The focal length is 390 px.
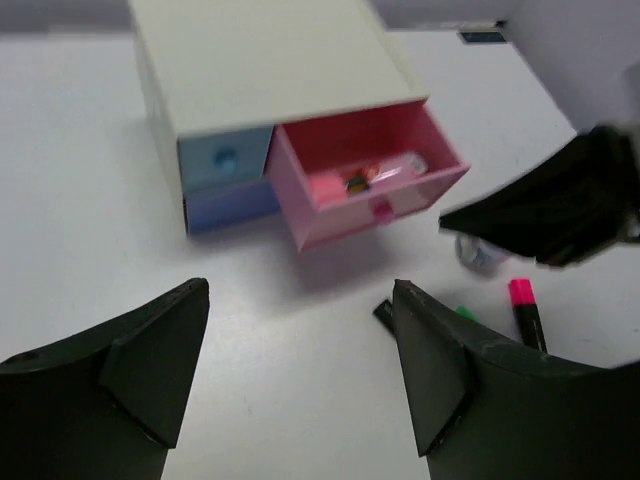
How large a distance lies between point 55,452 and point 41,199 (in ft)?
1.36

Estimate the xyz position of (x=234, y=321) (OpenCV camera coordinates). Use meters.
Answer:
(-0.078, 0.077, 0.391)

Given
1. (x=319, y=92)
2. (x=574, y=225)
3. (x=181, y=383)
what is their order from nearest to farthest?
1. (x=181, y=383)
2. (x=574, y=225)
3. (x=319, y=92)

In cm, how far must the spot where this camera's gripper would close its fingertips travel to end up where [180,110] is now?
20.3

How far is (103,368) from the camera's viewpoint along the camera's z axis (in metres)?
0.08

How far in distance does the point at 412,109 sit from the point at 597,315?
37.3 centimetres

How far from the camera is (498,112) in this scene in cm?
63.6

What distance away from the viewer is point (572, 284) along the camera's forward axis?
1.687 ft

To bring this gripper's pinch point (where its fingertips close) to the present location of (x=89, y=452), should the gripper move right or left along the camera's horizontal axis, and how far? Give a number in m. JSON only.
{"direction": "left", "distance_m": 0.038}

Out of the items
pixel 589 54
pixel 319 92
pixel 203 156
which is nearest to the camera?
pixel 203 156

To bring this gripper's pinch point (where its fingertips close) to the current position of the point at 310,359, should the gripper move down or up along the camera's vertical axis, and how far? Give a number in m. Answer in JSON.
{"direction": "down", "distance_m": 0.099}

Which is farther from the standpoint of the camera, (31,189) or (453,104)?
(453,104)

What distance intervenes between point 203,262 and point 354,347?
0.18 metres

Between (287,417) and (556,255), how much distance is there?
0.879ft

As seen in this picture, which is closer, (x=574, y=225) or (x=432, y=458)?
(x=432, y=458)

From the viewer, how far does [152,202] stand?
0.43 metres

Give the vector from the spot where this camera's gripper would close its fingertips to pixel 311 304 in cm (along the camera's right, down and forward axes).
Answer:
(0.4, 4.8, 26.8)

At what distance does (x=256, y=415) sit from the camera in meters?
0.36

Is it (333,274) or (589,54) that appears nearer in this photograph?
(333,274)

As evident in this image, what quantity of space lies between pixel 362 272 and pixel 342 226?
124 mm

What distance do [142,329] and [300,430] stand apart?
12.12 inches

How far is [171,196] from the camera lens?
1.410 feet

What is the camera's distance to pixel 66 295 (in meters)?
0.36

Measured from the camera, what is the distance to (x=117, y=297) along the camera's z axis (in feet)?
1.23

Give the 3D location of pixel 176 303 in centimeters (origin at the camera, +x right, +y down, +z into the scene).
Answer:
(-4.1, 1.8, 11.7)

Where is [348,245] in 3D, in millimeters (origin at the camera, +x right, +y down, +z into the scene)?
(42, 2, 460)

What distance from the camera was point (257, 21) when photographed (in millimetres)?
353
